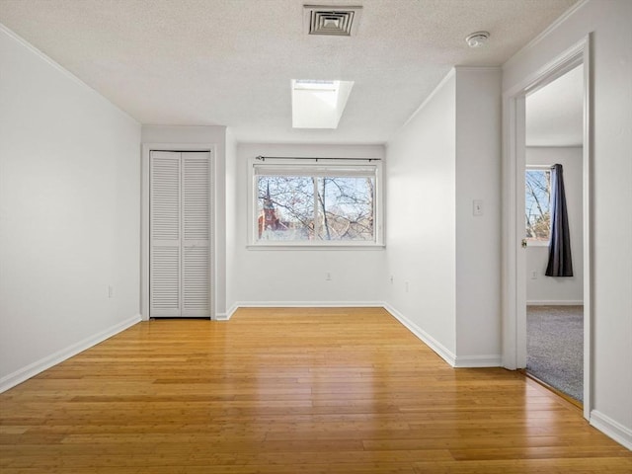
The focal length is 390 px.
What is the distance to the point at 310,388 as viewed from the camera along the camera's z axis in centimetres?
260

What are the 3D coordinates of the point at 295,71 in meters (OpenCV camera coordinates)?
(-0.16, -1.35, 3.17)

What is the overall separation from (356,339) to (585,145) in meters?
2.56

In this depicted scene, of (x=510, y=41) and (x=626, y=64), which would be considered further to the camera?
(x=510, y=41)

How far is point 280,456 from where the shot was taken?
1.80 meters

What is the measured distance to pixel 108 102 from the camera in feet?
12.9

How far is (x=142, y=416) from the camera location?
2203 millimetres

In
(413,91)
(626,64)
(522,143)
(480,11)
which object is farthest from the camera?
(413,91)

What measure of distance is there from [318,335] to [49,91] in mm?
3181

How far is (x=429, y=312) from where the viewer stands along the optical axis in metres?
3.74

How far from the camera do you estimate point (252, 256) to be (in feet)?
18.6

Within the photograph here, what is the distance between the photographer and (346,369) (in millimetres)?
2963

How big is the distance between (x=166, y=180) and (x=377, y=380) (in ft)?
11.7

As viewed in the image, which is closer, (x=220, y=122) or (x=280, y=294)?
(x=220, y=122)

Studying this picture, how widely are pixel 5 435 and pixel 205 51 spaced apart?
2615 millimetres

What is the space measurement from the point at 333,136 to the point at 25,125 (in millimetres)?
3438

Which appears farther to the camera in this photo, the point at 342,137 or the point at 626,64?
the point at 342,137

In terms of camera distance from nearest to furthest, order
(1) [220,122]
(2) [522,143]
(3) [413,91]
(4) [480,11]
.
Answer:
1. (4) [480,11]
2. (2) [522,143]
3. (3) [413,91]
4. (1) [220,122]

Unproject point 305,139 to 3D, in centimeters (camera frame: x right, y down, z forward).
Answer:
(-15, -136, 545)

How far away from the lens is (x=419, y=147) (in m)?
4.12

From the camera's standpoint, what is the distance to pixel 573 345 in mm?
3643

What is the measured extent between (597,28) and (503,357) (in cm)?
228

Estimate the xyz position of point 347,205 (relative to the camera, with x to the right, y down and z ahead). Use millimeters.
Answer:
(471, -471, 5898)
